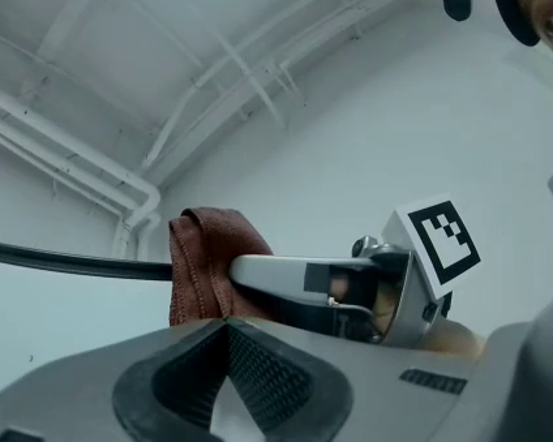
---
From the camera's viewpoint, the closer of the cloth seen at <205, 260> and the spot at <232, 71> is the cloth seen at <205, 260>.
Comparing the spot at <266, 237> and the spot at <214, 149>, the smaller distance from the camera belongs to the spot at <266, 237>.
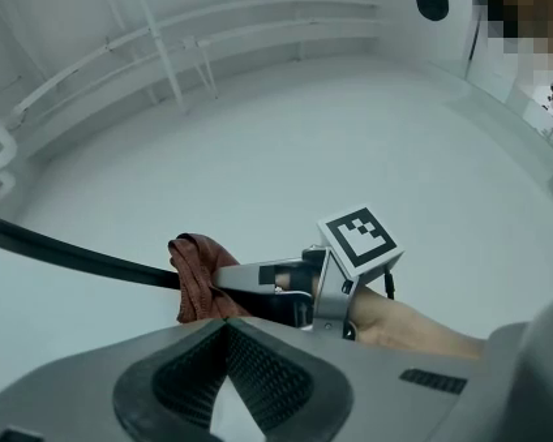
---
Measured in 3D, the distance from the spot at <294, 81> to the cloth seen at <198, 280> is 1.60 m.
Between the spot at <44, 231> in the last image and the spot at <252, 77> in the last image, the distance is 1.86 m.
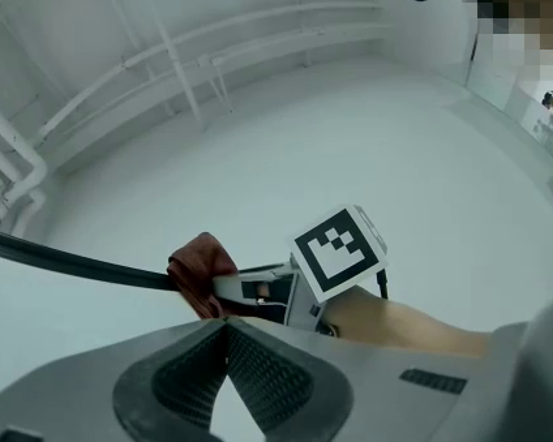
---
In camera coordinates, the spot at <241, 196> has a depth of 0.90 m.
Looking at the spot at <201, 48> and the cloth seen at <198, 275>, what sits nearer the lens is the cloth seen at <198, 275>.
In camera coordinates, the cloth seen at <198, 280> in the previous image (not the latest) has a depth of 0.20 m.
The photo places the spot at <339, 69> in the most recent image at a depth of 1.66 m.
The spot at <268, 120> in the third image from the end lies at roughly 1.66 m from the camera.
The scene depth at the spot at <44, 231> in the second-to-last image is 0.61 m.
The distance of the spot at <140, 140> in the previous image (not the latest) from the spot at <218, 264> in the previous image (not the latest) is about 1.23 m.
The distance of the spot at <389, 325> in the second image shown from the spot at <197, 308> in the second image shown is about 0.19 m.
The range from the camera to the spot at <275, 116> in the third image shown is 1.24 m.
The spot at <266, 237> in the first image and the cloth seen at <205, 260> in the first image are 1.04 m apart.
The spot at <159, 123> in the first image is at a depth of 1.61 m.
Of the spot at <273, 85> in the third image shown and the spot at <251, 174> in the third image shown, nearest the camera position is the spot at <251, 174> in the third image shown.
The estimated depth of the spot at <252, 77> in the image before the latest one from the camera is 1.44 m.
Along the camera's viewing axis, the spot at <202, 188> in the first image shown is 1.71 m out.
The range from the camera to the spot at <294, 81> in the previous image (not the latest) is 1.33 m.
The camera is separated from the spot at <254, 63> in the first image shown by 1.55 m.
